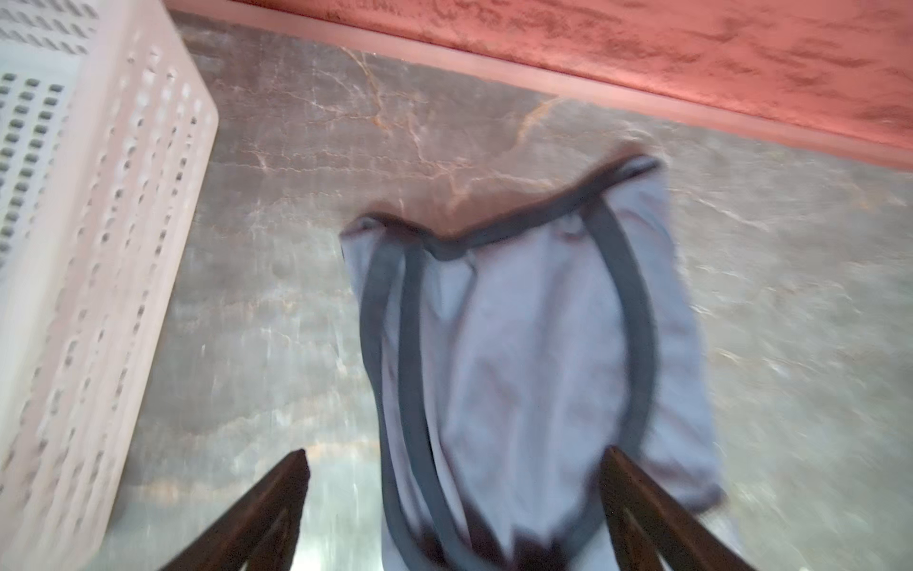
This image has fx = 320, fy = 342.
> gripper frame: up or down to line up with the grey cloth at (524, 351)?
down
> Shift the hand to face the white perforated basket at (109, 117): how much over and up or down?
left 14.7 cm, up 8.5 cm
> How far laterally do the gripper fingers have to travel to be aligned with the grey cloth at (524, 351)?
right 4.9 cm
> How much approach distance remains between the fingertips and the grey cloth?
11.3 cm
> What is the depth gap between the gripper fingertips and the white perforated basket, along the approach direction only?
8.9 cm
